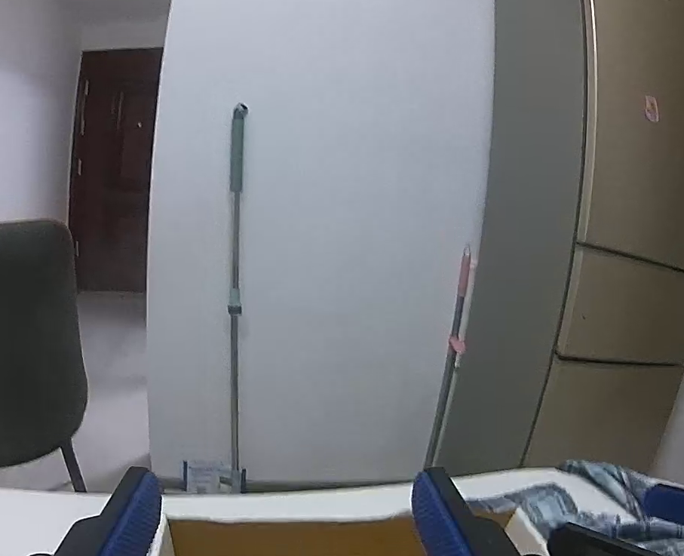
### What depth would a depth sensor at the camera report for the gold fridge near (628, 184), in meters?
roughly 0.89 m

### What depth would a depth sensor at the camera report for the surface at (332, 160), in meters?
roughly 1.27 m

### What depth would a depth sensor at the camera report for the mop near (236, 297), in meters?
roughly 1.26 m

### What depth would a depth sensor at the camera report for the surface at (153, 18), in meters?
roughly 3.35 m

